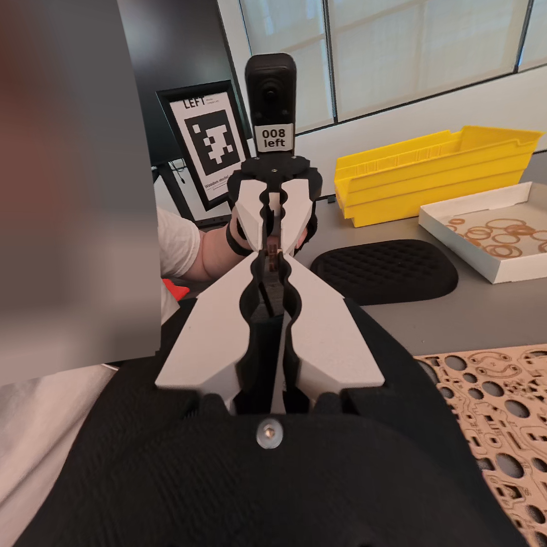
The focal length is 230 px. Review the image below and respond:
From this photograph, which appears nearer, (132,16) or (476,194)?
(476,194)

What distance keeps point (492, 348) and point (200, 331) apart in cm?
26.5

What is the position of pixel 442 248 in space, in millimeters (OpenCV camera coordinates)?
(253, -37, 344)

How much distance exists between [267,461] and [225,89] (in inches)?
34.72

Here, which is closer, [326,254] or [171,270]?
[326,254]

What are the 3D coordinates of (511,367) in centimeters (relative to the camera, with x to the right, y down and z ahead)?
(19.8, 7.8, 19.1)

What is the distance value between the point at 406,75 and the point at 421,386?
3070 millimetres

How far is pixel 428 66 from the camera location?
210.3 cm

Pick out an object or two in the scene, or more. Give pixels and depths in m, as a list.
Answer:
- black mat [385, 272]: 0.306 m

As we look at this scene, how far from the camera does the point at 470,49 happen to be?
2010mm

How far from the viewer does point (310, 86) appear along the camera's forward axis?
229.0 centimetres

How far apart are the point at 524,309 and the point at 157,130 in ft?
5.307

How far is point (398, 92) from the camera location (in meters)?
2.229

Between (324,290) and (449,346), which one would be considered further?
(449,346)

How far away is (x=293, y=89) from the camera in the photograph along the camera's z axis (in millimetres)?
203

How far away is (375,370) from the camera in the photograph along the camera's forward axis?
6.7cm

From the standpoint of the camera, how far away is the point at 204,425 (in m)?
0.052

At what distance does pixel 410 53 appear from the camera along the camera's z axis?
2.078 m
